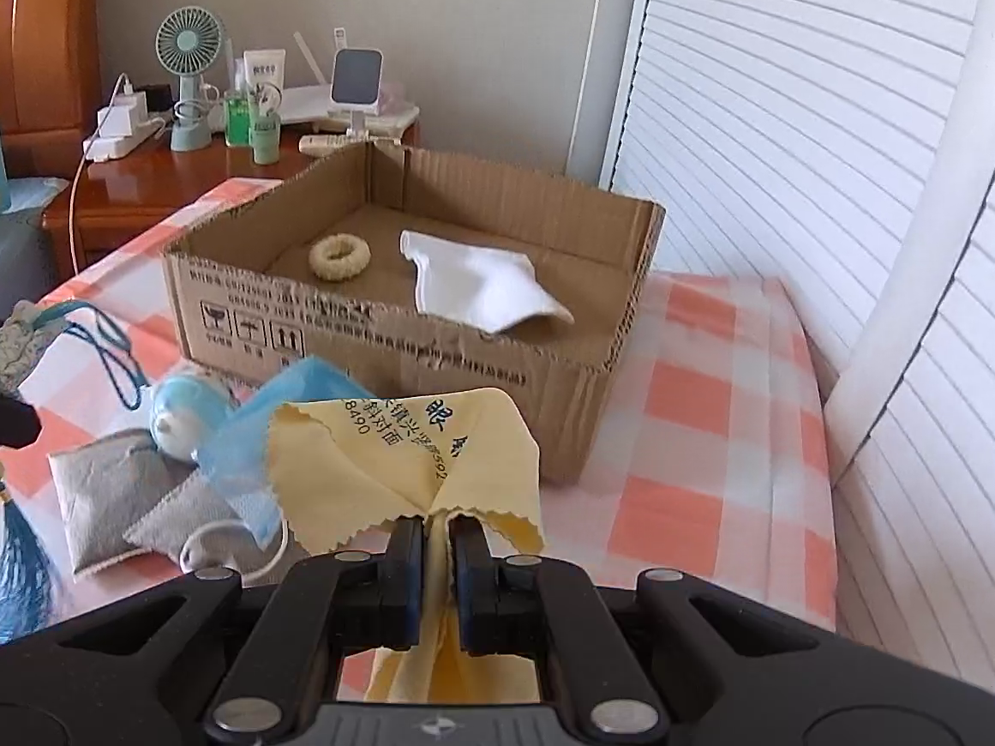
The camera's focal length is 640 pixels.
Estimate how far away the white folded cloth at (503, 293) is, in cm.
40.4
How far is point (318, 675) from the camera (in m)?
0.07
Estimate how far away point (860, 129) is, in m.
0.40
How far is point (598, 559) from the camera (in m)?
0.29
